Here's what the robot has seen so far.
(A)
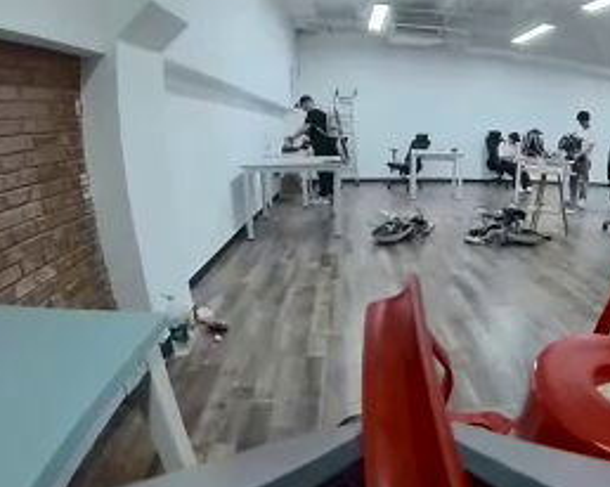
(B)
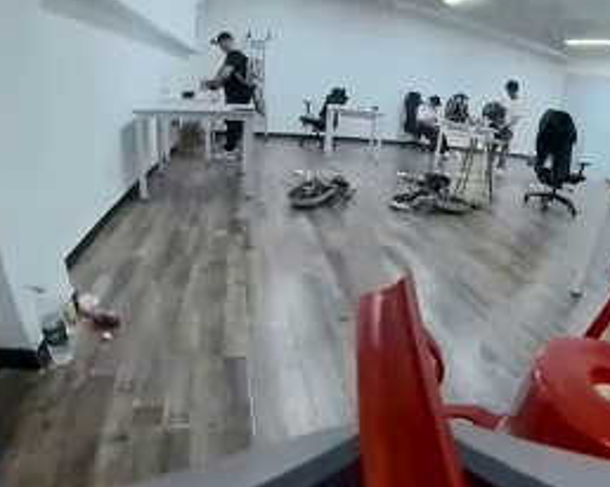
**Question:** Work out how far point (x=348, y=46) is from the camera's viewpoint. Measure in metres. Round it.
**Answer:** 5.7 m

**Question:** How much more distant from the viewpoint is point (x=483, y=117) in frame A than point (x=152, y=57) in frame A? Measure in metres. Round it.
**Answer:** 4.0 m

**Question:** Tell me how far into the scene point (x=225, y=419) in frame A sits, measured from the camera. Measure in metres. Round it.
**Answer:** 1.3 m

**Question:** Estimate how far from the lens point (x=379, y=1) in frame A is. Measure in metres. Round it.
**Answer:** 5.1 m

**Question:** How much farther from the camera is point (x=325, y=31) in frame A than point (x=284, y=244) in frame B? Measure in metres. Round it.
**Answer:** 3.6 m

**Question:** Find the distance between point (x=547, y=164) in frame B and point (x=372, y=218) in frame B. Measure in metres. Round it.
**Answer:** 2.4 m

